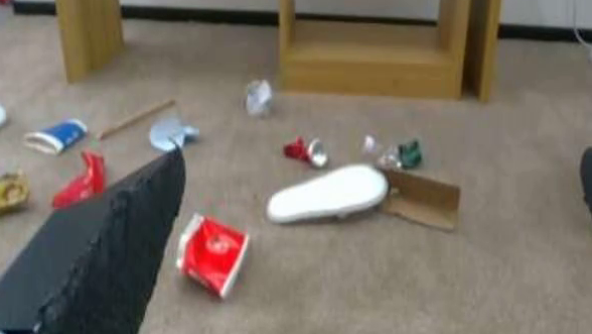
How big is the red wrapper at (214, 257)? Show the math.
Physical span ≈ 10.8 cm
Edges: (179, 242), (239, 269)
Span in the image = √((239 - 179)² + (269 - 242)²) = 66 px
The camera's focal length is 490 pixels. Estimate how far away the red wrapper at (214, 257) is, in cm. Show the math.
Distance from the camera = focal length · physical span / span in the image = 490 · 10.8 / 66 = 80.2 cm
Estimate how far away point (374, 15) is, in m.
2.100
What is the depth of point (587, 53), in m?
2.013
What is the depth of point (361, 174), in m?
1.050
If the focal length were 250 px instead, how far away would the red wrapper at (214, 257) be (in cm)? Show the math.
Distance from the camera = focal length · physical span / span in the image = 250 · 10.8 / 66 = 40.9 cm
